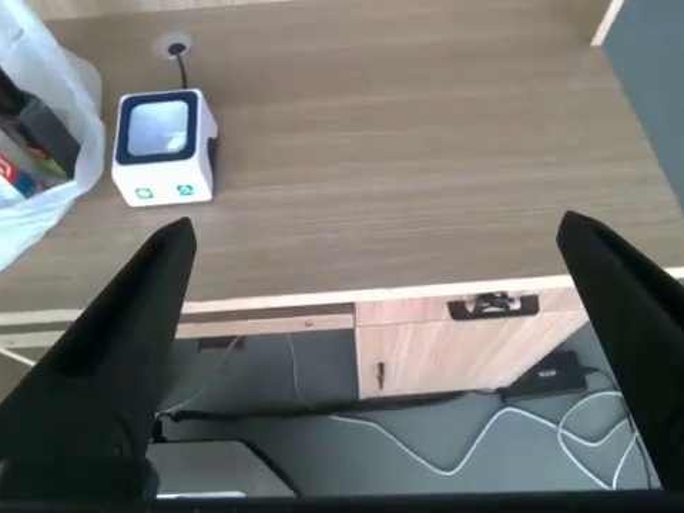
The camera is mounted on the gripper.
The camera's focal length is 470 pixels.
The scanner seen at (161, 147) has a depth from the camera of 19.4 in.
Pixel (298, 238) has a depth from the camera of 19.6 in.
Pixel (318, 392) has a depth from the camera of 44.2 in.
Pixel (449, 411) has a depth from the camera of 43.5 in.
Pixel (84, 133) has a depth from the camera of 21.0 in.
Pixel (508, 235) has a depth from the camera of 19.3 in.
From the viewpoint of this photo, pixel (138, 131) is 19.7 in away.
